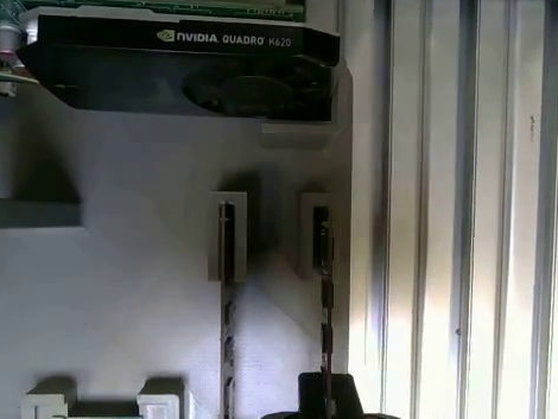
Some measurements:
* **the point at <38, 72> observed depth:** 0.145 m
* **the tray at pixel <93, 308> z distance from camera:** 0.201 m
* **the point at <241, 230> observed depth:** 0.183 m
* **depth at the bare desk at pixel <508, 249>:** 0.213 m
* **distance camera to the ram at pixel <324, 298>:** 0.200 m
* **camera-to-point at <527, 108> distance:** 0.213 m
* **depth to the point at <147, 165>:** 0.202 m
